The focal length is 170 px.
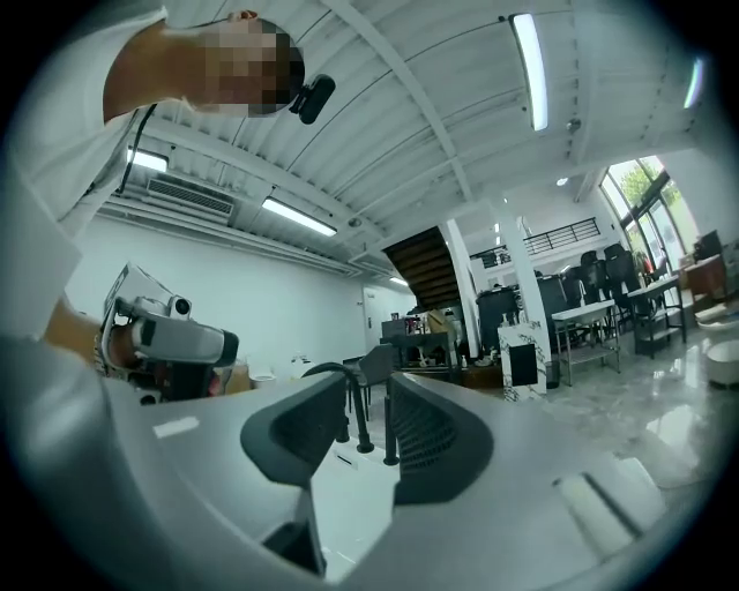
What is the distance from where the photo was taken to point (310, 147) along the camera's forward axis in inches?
61.54

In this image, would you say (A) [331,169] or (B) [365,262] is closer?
(A) [331,169]

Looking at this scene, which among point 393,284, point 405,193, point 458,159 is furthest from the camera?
point 393,284

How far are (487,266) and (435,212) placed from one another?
617.0 cm

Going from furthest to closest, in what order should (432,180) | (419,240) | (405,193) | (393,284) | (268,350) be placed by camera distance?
(393,284) > (419,240) > (268,350) > (405,193) > (432,180)

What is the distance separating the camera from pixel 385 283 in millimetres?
5811

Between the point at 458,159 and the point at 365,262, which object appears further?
the point at 365,262

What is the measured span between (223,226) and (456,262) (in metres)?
3.785

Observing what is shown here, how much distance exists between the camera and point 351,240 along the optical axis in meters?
3.663

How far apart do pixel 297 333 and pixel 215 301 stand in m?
1.605

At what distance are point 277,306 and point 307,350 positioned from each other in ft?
3.559

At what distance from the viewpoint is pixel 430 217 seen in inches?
108.13

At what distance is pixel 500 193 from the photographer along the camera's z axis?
206.2 cm

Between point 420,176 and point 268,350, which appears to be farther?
point 268,350

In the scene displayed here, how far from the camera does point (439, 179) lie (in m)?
2.198

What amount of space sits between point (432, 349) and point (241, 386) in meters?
2.515

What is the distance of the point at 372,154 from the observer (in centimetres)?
176.8

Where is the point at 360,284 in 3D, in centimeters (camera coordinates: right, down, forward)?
(-28.7, -18.4, 519.5)

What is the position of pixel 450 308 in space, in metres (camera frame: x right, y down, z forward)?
(1.622, 0.366, 3.318)

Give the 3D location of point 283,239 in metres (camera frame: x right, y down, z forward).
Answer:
(-1.769, -1.042, 3.259)

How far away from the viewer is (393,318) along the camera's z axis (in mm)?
3565

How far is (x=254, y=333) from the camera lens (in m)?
2.634

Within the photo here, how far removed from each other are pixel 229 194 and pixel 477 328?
4070 millimetres
